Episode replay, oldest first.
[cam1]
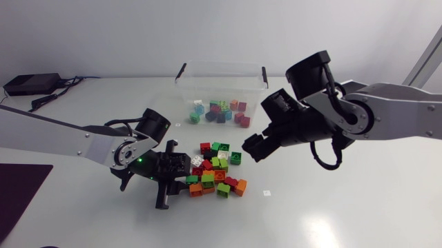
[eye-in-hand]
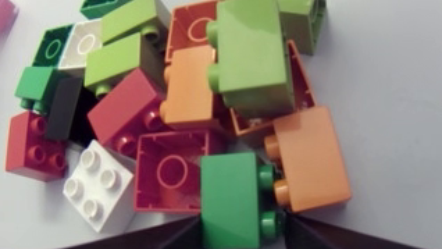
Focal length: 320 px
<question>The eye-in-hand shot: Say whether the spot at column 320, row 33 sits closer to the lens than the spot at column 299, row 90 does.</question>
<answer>No</answer>
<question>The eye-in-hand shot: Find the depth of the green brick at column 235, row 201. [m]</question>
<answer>It's about 0.099 m away.</answer>
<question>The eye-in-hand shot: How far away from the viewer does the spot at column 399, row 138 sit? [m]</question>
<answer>Around 0.115 m.</answer>
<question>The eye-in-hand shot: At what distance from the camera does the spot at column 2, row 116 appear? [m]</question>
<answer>0.209 m.</answer>
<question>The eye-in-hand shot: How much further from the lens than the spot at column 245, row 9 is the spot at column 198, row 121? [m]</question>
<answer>0.020 m, approximately.</answer>
